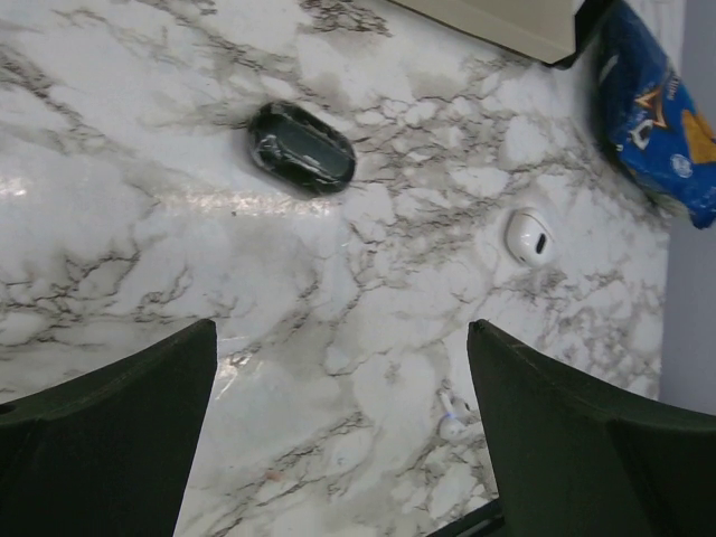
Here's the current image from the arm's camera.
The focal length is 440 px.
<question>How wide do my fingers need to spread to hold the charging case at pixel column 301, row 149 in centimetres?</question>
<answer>3.8 cm</answer>
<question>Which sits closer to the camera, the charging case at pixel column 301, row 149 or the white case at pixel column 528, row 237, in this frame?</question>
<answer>the charging case</answer>
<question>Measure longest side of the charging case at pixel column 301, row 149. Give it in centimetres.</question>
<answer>6.4 cm</answer>
